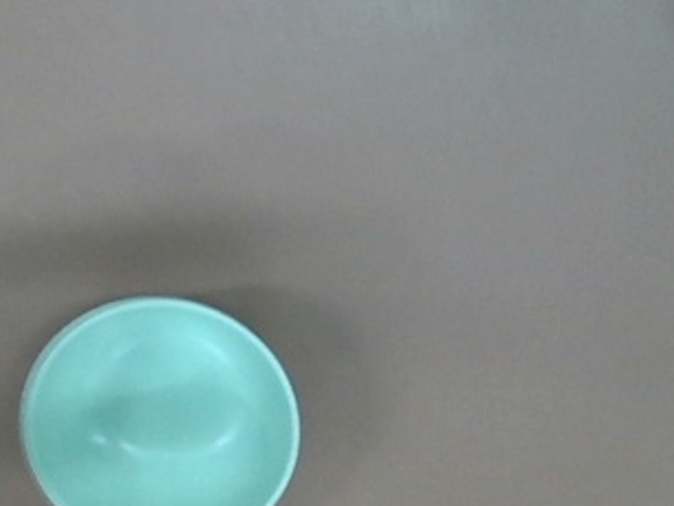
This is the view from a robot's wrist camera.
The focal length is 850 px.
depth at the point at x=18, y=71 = 40.7 centimeters.
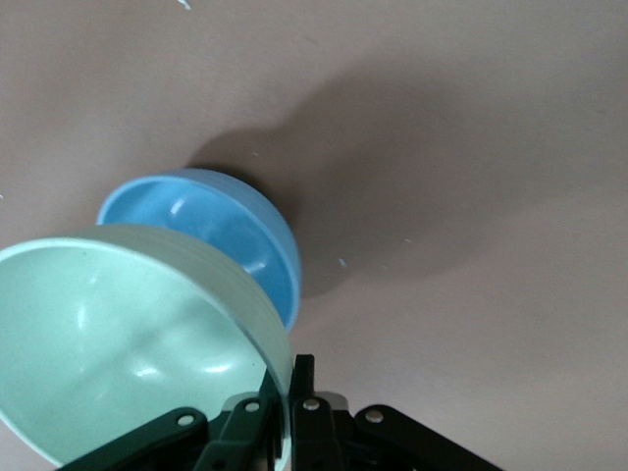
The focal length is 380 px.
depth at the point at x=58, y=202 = 29.7 centimeters.
